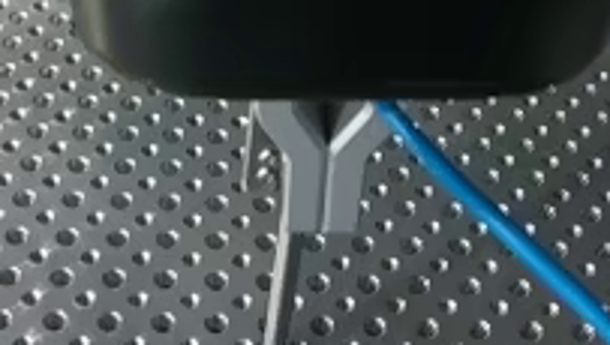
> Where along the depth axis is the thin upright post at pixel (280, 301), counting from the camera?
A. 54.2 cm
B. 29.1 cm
B
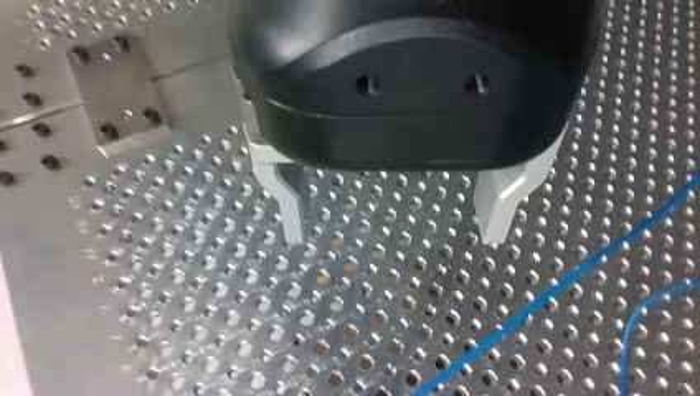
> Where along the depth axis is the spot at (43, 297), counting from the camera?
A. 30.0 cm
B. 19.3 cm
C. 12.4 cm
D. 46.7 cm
A
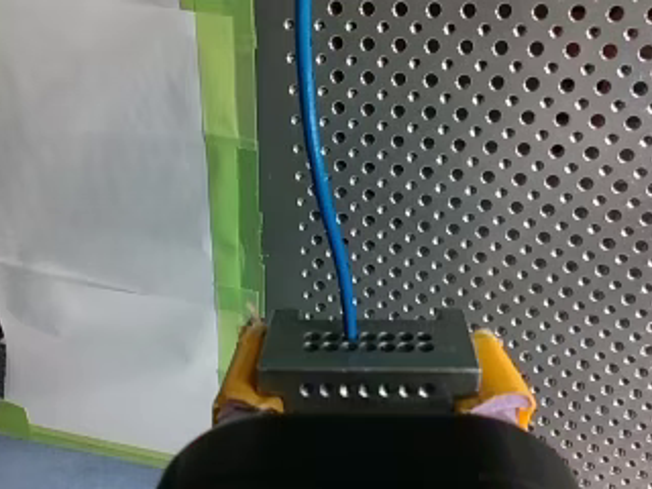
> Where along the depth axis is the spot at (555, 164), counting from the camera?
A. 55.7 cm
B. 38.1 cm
B
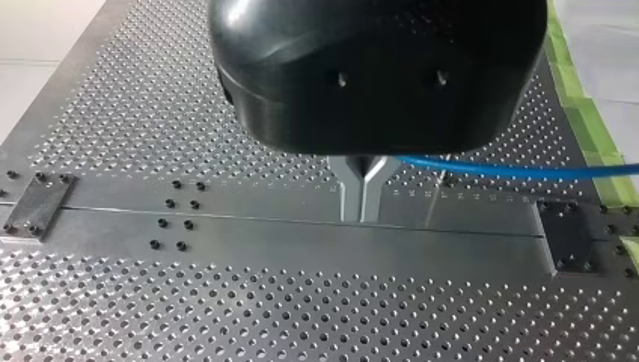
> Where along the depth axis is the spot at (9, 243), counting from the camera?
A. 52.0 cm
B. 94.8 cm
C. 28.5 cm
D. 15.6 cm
A
